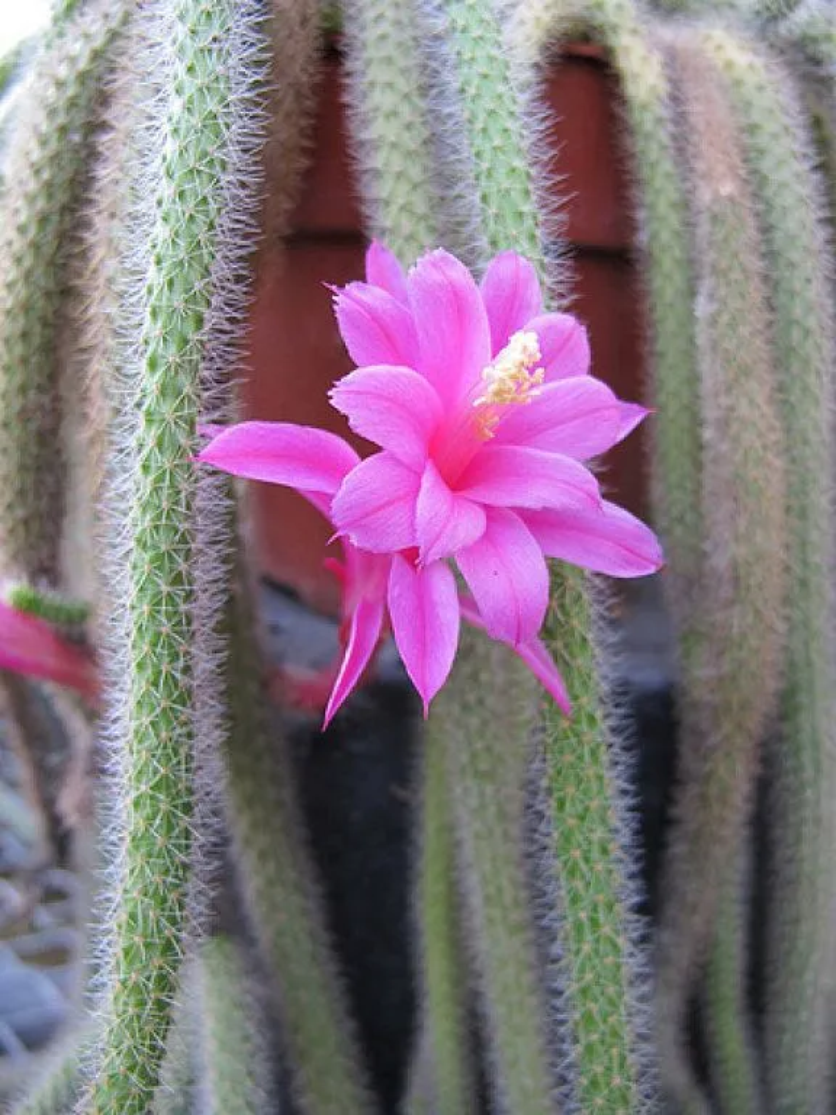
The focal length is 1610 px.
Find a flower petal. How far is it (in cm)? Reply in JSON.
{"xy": [282, 455], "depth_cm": 22.5}
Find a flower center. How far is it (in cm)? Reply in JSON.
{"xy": [510, 379], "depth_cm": 22.6}
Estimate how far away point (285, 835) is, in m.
0.301
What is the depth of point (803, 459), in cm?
31.0
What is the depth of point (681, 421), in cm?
31.3
